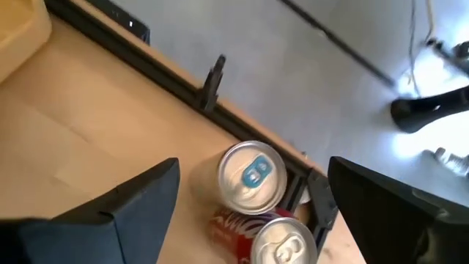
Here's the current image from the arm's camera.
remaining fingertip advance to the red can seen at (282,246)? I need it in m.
0.041 m.

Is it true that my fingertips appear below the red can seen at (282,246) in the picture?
No.

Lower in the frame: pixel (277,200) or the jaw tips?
Pixel (277,200).

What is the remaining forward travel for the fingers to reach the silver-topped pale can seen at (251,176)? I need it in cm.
6.2 cm.

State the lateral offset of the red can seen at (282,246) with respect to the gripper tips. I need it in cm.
2.6 cm right.

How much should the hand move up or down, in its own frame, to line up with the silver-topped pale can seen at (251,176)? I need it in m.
0.040 m down.

